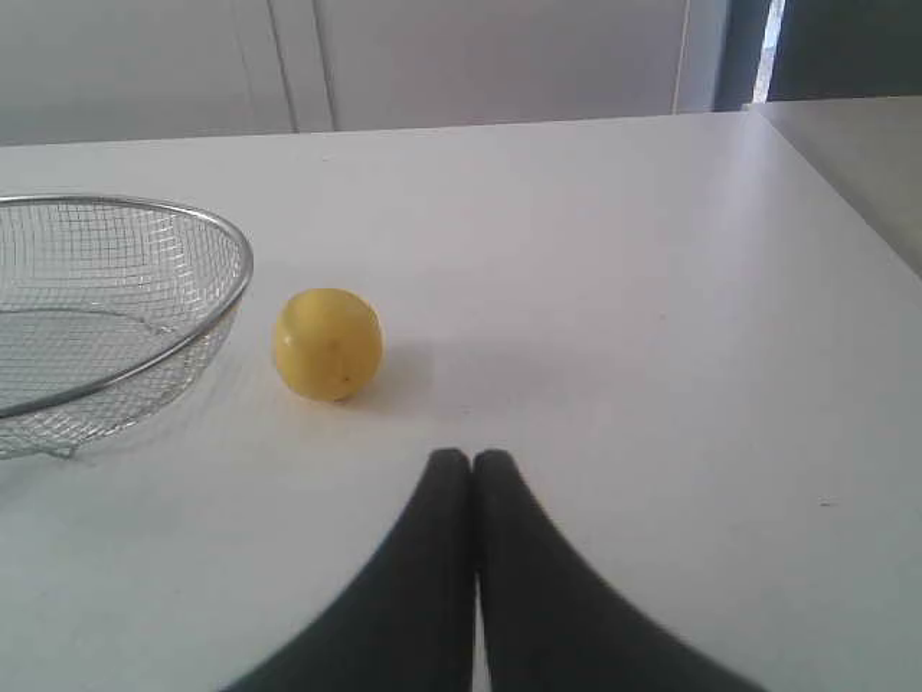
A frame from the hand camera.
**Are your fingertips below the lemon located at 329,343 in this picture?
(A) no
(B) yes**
B

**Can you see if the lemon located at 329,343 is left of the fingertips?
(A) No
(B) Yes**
B

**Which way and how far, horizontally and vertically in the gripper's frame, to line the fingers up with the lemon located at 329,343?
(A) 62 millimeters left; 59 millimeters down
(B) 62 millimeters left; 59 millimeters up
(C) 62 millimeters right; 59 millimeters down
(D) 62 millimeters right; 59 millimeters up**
A

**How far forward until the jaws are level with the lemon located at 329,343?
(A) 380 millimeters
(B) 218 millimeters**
B

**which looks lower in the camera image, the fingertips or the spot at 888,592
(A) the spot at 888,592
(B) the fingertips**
A

